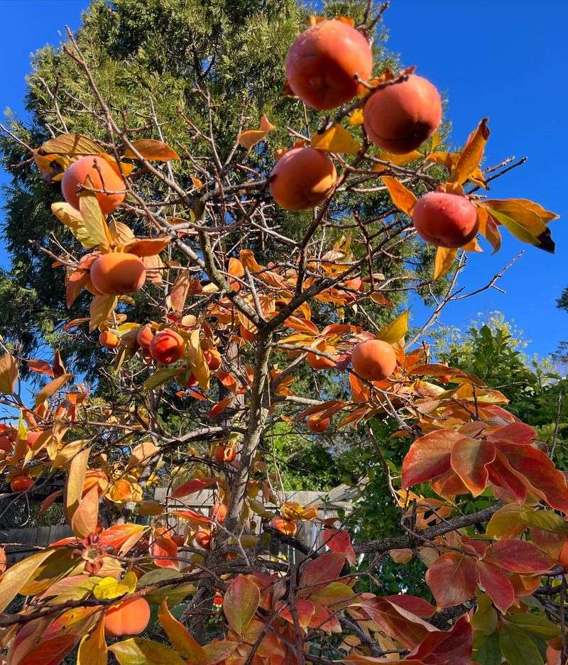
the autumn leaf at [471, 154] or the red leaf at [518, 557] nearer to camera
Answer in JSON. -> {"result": "autumn leaf"}
